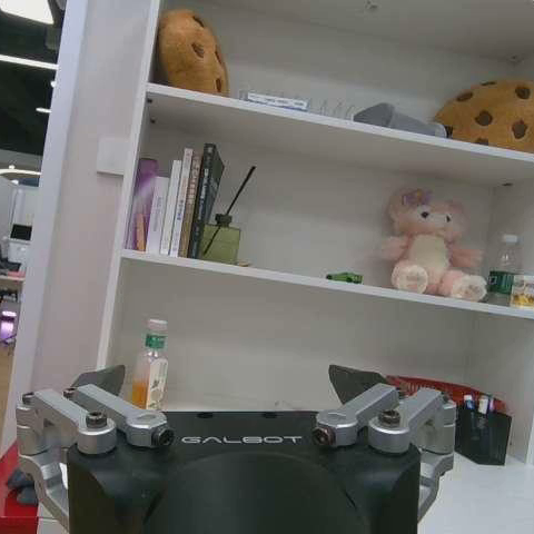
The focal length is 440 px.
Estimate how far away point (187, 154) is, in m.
0.953
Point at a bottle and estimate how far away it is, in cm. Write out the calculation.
Pixel: (150, 369)
Endpoints: (137, 362), (167, 366)
Span in pixels = sqrt((167 - 137)^2 + (366 - 362)^2) = 30 px
Actual span: about 6.5 cm
Distance = focal length * actual span / span in pixels = 440 * 6.5 / 30 = 95.3 cm
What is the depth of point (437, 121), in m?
1.141
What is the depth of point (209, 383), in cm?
116.4
